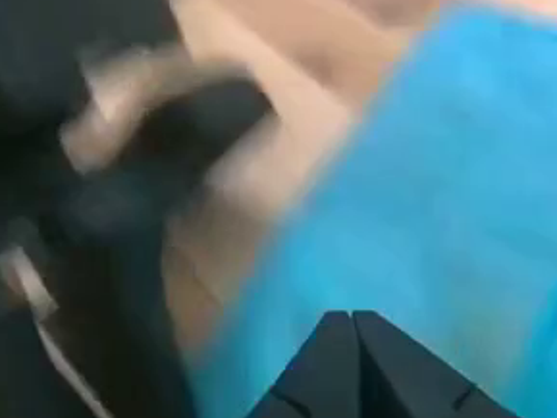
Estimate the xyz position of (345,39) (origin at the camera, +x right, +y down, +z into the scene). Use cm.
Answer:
(3.1, -7.8, 28.7)

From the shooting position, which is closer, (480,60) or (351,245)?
(351,245)

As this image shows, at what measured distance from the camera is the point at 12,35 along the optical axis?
0.370ft

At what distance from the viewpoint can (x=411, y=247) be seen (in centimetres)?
20.0

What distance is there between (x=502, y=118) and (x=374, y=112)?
48 millimetres

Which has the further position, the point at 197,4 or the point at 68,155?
the point at 197,4

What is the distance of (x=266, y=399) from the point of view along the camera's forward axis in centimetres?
7.0

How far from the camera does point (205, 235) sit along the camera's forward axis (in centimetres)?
22.5

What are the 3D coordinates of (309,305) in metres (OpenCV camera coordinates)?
(0.010, 0.030, 0.194)

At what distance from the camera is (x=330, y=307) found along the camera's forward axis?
19.2cm

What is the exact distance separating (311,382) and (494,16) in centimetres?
23.6

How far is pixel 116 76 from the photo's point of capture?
302mm

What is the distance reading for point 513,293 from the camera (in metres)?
0.182

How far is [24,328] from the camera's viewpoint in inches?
5.70

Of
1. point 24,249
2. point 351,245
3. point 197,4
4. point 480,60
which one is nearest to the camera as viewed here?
point 24,249

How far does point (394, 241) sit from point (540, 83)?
0.293 feet

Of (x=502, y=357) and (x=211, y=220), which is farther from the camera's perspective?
(x=211, y=220)

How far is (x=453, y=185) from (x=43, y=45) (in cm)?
14.3

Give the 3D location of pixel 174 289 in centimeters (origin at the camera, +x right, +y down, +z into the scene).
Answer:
(-3.5, 2.8, 21.3)

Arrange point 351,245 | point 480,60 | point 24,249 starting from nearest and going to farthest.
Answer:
point 24,249 < point 351,245 < point 480,60

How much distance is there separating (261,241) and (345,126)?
0.063m

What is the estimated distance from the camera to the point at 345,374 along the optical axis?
7.7 centimetres

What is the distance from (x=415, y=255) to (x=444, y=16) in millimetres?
133
